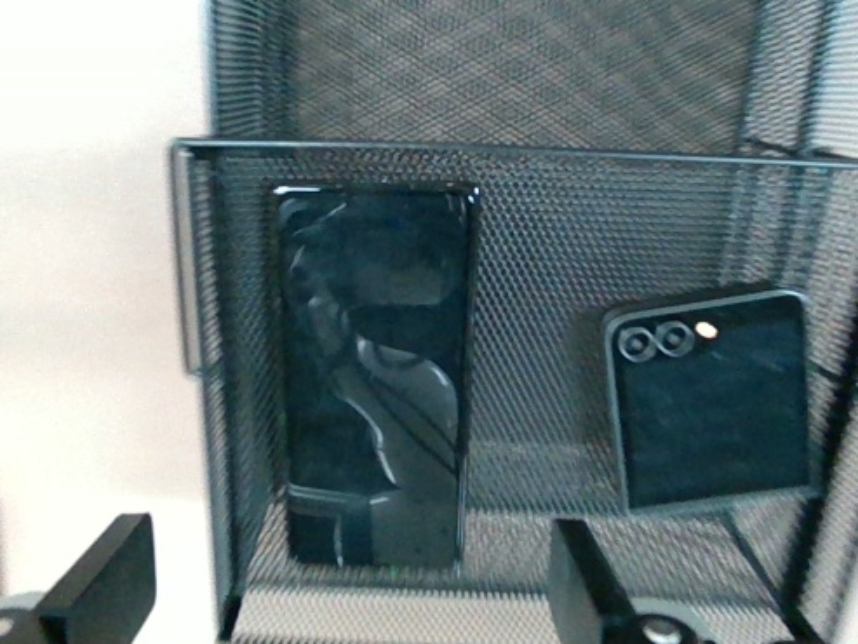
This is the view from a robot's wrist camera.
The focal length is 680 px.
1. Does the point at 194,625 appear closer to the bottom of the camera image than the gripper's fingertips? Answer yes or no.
Yes.
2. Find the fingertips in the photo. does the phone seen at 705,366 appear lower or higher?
In the photo, the phone seen at 705,366 appears higher than the fingertips.
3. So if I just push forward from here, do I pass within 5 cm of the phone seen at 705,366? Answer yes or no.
No
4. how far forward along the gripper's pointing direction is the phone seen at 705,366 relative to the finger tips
Around 8.8 cm to go.
